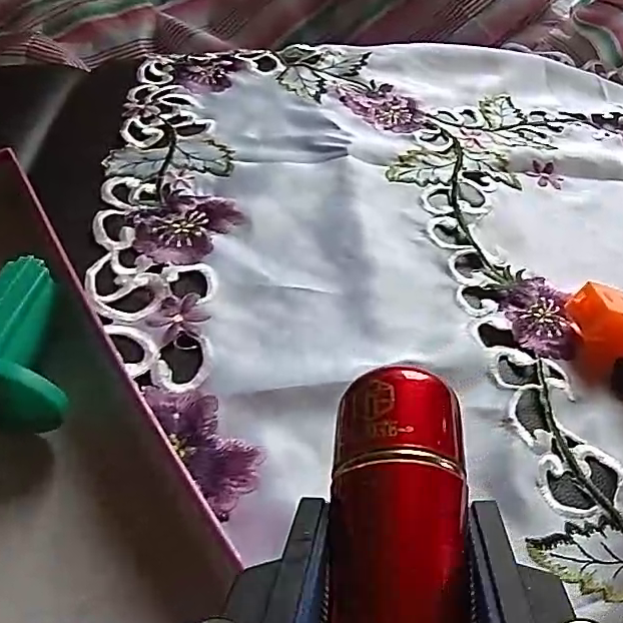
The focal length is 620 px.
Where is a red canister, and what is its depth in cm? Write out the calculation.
Position in the image: (398, 556)
Endpoints: (331, 554), (465, 554)
Size in the image = 465 − 331 = 134 px
Physical size ≈ 2.4 cm
Depth = focal length × physical size / size in the image = 620 × 2.4 / 134 = 11.1 cm
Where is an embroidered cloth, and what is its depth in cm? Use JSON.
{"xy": [361, 215], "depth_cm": 33.3}
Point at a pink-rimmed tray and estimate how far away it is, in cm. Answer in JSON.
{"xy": [49, 522], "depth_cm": 18.1}
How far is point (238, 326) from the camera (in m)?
0.260
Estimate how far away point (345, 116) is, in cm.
40.5
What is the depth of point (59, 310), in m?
0.224
